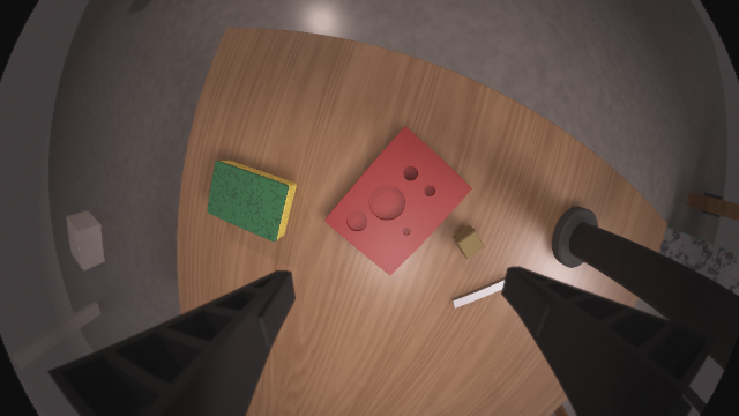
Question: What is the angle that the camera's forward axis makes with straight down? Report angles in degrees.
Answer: approximately 11 deg

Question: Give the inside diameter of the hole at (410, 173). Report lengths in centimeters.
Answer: approximately 1.6 cm

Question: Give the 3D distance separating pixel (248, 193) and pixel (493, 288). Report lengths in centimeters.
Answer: approximately 33.6 cm

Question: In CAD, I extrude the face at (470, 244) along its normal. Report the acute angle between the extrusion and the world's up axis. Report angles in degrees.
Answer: approximately 1 deg

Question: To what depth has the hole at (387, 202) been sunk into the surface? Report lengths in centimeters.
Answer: approximately 0.6 cm

